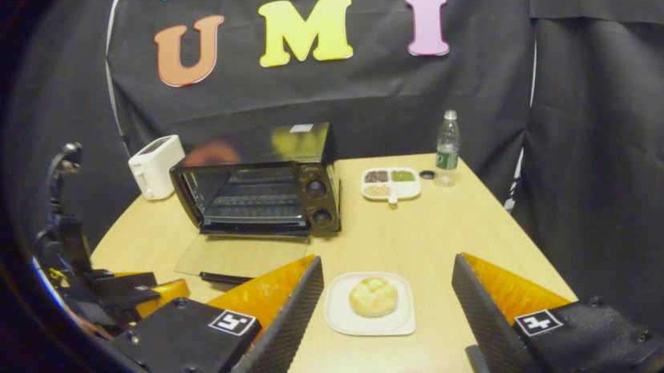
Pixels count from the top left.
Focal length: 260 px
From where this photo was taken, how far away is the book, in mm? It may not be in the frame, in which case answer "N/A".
N/A
What is the true 3D distance from the point at 200,103 to the bottle near 446,149, in mm? It may not be in the frame, in which case answer "N/A".
approx. 931 millimetres
Check whether the camera can see a bun. Reply YES or NO.
YES
